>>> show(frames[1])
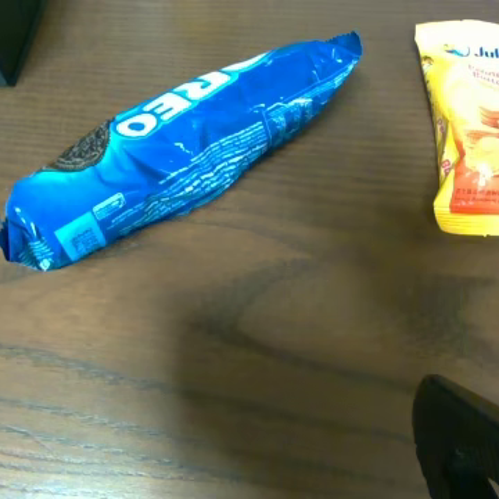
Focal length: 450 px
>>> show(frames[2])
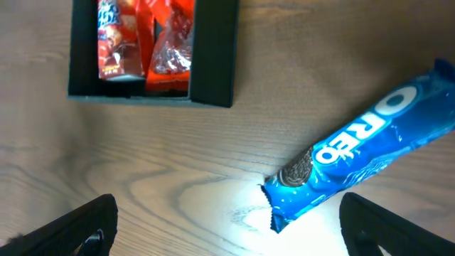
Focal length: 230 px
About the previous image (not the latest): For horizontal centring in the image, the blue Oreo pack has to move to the right.
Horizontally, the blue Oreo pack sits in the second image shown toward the right.
